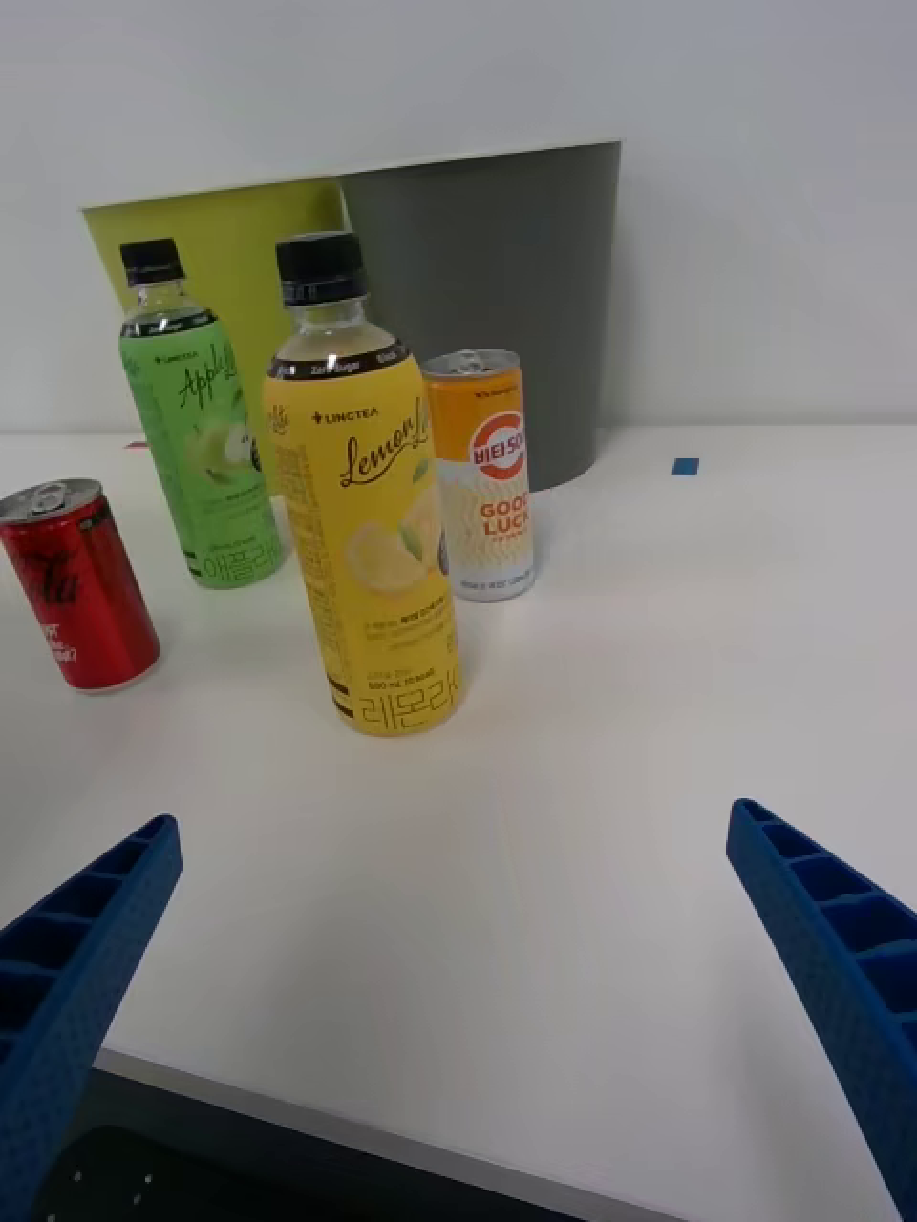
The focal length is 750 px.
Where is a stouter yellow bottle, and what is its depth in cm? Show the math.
Location: (373, 508)
Opposite edges: (317, 236), (400, 735)
Span in the image = sqrt((400 - 317)^2 + (735 - 236)^2) = 506 px
Actual span: about 20.6 cm
Distance from the camera = focal length * actual span / span in the image = 750 * 20.6 / 506 = 30.5 cm
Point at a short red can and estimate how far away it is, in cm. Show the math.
Location: (77, 583)
Opposite edges: (40, 485), (116, 687)
Span in the image = sqrt((116 - 40)^2 + (687 - 485)^2) = 216 px
Actual span: about 11.2 cm
Distance from the camera = focal length * actual span / span in the image = 750 * 11.2 / 216 = 38.9 cm
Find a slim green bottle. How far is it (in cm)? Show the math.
Location: (199, 424)
Opposite edges: (140, 239), (249, 583)
Span in the image = sqrt((249 - 140)^2 + (583 - 239)^2) = 361 px
Actual span: about 20.8 cm
Distance from the camera = focal length * actual span / span in the image = 750 * 20.8 / 361 = 43.2 cm
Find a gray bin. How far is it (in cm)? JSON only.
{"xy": [507, 268], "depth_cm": 48.3}
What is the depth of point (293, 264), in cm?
25.7
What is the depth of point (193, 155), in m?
0.668
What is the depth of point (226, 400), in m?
0.442
